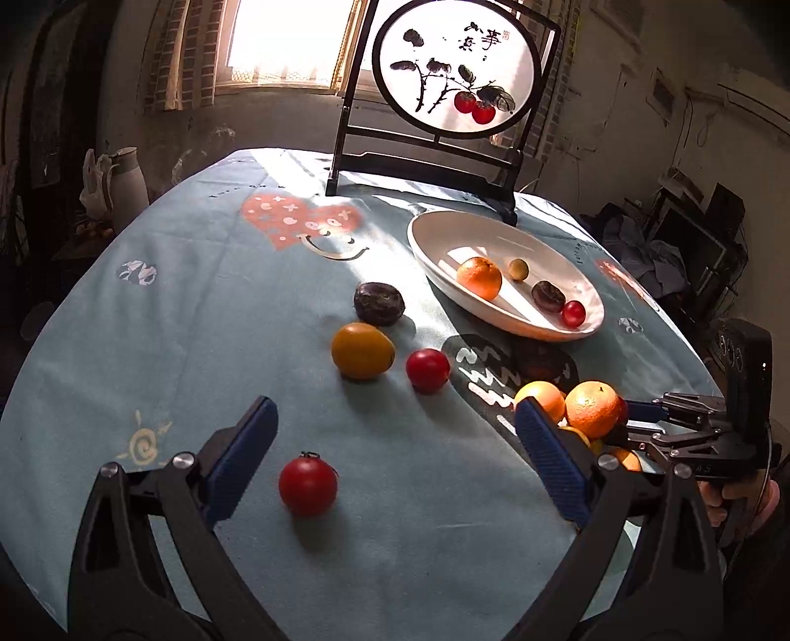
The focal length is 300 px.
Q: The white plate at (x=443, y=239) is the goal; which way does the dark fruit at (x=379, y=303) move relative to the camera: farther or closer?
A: farther
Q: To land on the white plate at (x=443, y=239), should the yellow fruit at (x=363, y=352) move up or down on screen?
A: up
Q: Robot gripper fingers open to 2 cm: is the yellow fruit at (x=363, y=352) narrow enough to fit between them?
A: No.
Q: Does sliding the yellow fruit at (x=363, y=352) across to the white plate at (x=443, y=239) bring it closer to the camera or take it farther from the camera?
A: farther
